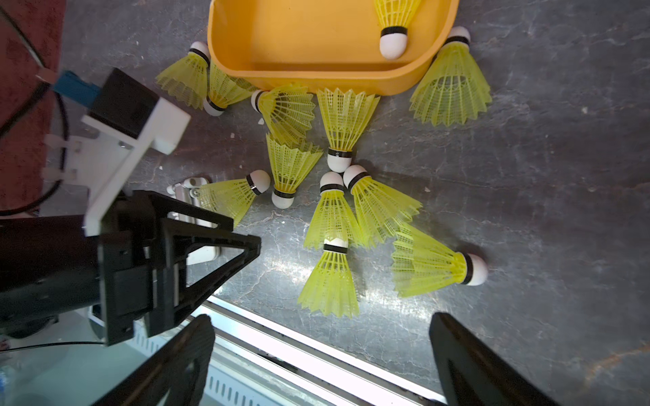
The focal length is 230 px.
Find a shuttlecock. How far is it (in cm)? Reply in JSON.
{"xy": [450, 96], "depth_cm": 20.3}
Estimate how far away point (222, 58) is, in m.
0.256
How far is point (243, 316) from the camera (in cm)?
31.2
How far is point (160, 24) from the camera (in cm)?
37.3
